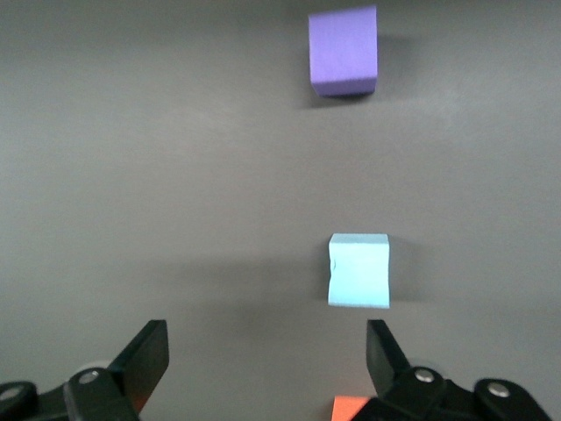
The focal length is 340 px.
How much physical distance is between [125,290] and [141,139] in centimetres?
20.3

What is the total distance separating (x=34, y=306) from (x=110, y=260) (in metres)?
0.157

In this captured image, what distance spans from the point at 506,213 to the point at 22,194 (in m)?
0.614

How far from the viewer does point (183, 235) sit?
16.79 inches

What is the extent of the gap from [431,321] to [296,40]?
0.341 metres

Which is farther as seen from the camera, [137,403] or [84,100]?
[84,100]

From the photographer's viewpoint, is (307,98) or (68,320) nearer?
(307,98)

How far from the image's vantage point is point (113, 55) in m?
0.422

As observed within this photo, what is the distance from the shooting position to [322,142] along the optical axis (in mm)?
375

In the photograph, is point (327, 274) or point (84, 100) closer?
point (327, 274)

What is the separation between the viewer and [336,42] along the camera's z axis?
0.308 meters

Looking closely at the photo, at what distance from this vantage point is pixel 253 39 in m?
0.380

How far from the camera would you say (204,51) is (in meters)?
0.395

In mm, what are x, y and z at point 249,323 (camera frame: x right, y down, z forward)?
(-41, 138, 419)

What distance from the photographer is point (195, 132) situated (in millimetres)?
408

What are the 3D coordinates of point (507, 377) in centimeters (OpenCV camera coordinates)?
(23.8, 17.6, 35.7)

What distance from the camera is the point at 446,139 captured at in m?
0.346

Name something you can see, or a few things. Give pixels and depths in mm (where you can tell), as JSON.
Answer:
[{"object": "purple block", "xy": [342, 49], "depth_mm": 308}, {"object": "orange block", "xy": [351, 409]}, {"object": "blue block", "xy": [358, 271], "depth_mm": 322}]
